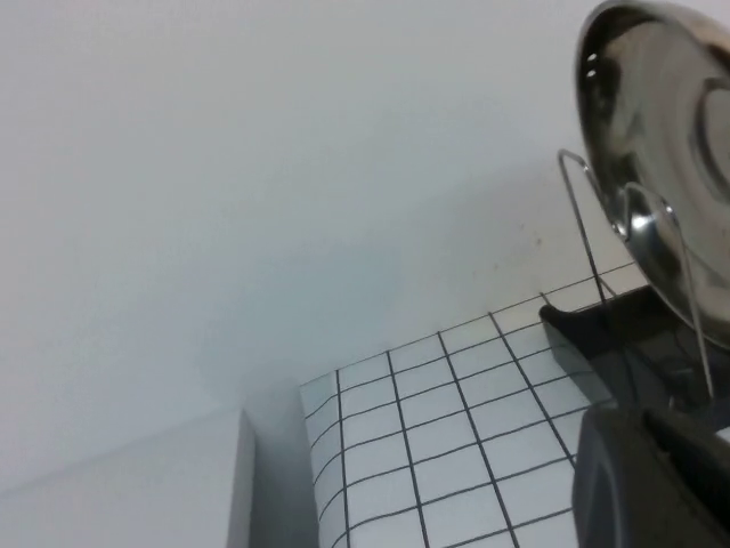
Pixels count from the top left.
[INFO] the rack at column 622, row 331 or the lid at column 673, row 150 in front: lid
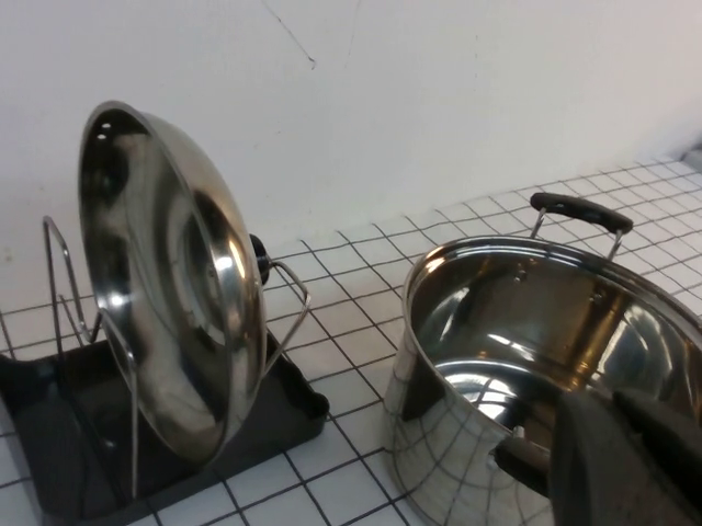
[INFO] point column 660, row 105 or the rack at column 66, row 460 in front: rack at column 66, row 460
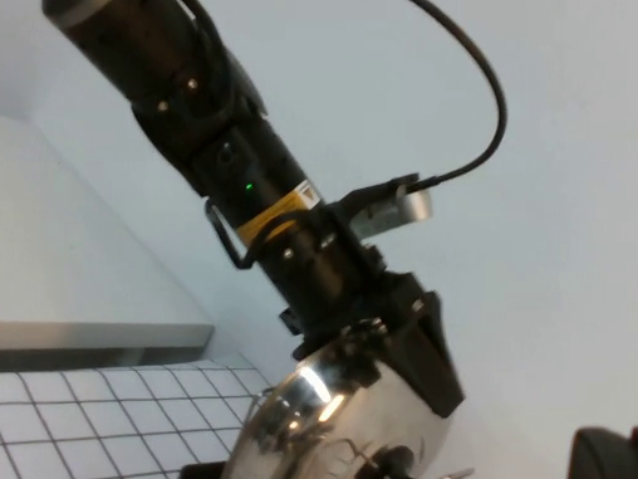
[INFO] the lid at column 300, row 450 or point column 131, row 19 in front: point column 131, row 19
